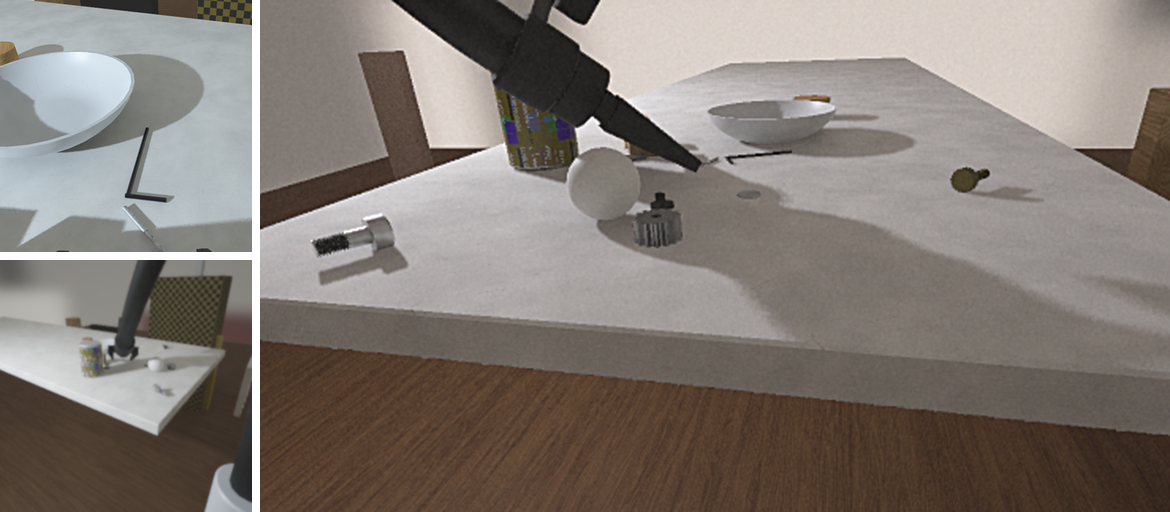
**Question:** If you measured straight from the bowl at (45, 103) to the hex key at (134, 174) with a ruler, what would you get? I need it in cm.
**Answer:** 13.7 cm

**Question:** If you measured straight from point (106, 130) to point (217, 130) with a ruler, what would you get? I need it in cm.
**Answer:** 9.3 cm

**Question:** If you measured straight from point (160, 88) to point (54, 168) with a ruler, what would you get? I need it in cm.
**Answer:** 13.9 cm

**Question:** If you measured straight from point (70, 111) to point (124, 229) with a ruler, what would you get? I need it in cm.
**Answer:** 13.7 cm

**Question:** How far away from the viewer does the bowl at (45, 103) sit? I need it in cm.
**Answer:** 29.0 cm

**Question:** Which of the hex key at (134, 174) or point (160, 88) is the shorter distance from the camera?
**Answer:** the hex key at (134, 174)

